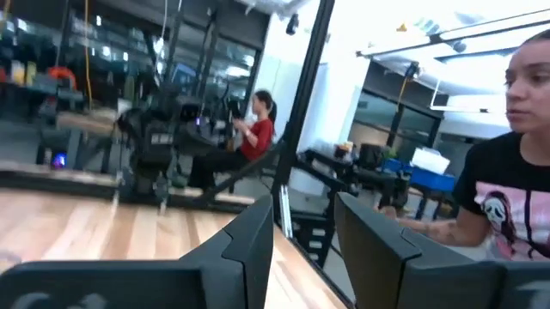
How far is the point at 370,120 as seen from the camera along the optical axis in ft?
15.257

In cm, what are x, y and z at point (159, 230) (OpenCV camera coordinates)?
(-25.0, 15.5, 58.6)

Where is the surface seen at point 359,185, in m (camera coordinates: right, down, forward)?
(0.271, 0.095, 0.921)

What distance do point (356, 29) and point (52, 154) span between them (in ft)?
12.944

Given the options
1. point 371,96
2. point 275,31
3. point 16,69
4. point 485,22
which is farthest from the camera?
point 371,96

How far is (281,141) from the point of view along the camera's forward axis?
0.815m

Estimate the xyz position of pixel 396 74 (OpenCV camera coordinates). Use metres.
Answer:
(1.965, -1.375, 4.582)

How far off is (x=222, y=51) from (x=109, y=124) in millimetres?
2787

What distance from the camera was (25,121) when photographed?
3182mm

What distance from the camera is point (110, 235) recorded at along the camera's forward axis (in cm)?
51.3

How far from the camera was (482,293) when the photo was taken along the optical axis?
39 millimetres

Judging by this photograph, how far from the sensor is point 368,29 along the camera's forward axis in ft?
12.979

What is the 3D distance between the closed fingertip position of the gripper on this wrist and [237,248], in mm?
50

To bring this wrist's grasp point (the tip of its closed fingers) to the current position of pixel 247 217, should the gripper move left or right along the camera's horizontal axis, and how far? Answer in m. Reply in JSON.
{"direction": "left", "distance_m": 0.019}

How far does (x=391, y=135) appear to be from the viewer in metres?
4.623

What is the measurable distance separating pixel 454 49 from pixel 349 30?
4.817ft

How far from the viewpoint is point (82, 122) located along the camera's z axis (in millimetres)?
1643

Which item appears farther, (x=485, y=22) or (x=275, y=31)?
(x=275, y=31)

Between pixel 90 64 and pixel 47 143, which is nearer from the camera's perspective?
pixel 47 143

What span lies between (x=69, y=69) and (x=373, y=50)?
13.144 ft

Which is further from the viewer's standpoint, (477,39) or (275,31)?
(275,31)

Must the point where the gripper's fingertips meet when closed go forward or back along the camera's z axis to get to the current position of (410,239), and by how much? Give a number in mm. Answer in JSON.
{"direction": "back", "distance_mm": 42}

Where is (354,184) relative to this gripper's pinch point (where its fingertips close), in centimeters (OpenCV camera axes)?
(24.3, 7.2, 81.0)

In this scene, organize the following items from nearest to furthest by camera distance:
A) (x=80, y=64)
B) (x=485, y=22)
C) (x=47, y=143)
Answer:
1. (x=47, y=143)
2. (x=485, y=22)
3. (x=80, y=64)

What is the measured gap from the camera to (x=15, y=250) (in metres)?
0.409

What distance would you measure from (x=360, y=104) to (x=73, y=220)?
180.26 inches

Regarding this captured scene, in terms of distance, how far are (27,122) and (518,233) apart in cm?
433.0
